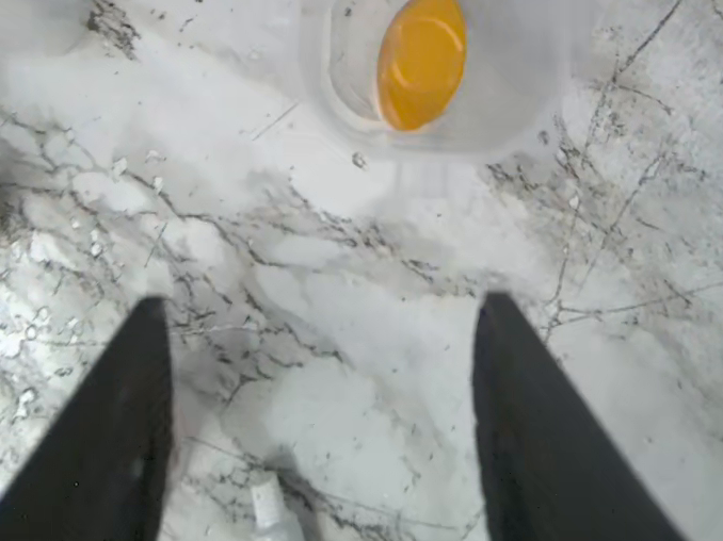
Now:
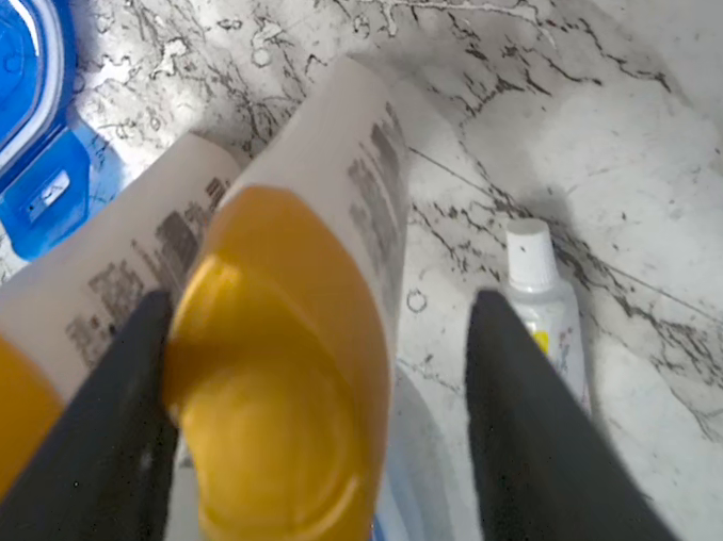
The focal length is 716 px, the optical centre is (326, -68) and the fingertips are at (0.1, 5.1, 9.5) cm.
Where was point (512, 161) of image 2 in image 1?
[255, 431]
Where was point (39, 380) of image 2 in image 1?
out of view
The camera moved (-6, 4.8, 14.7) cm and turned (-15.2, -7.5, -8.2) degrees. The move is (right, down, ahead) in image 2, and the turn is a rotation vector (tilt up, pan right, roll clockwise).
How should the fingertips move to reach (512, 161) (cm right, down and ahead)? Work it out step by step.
In image 1: (255, 431)
Lens distortion: small
Corrected for the turn = (255, 431) rotated by (15.2, 7.5, 8.2) degrees = (304, 179)
Parallax in x = 304 - 512 = -208 px
Pixels from centre = 304 - 326 = -22 px
Depth = (focal length * move right - pixels from centre * move ahead) / parallax = (716 * (-6) - (-22) * 14.7) / (-208) = (-4296 - (-323.4)) / (-208) = -3972.6 / (-208) = 19.1 cm
Right of the camera: about 5.0 cm
Down from the camera: about 5.7 cm
Offset = (right, down, depth) - fingertips = (5.0, 5.7, 19.1) - (0.1, 5.1, 9.5) = (4.9, 0.6, 9.6) cm
Is that point where the fingertips would close? no
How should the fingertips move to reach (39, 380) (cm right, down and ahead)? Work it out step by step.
In image 1: out of view, so can't triangulate
Estimated depth: about 10.1 cm
Right of the camera: about -4.0 cm
Down from the camera: about 5.9 cm
Offset = (right, down, depth) - fingertips = (-4.0, 5.9, 10.1) - (0.1, 5.1, 9.5) = (-4.1, 0.8, 0.6) cm
Is that point where the fingertips would close? maybe
